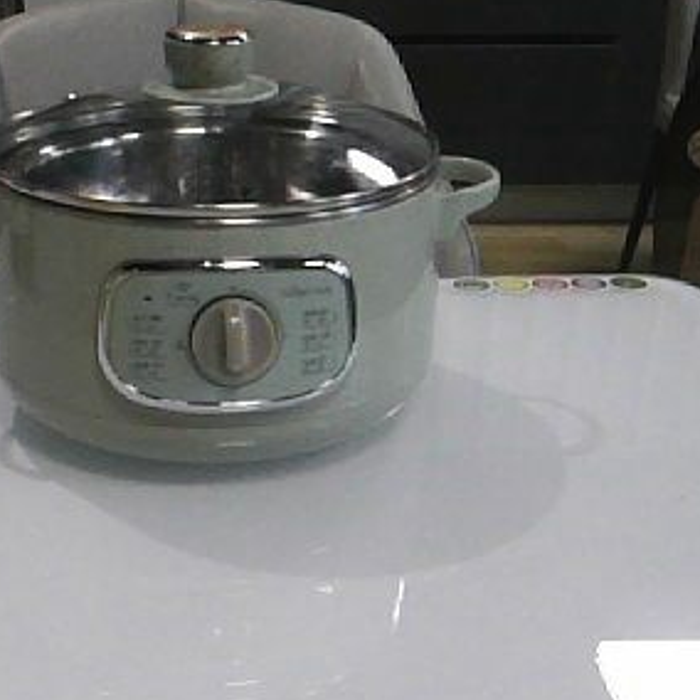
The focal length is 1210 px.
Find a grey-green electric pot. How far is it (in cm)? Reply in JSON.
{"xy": [210, 277], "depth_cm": 54.0}
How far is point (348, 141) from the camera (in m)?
0.629
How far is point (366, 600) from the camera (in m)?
0.519
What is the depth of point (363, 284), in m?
0.574
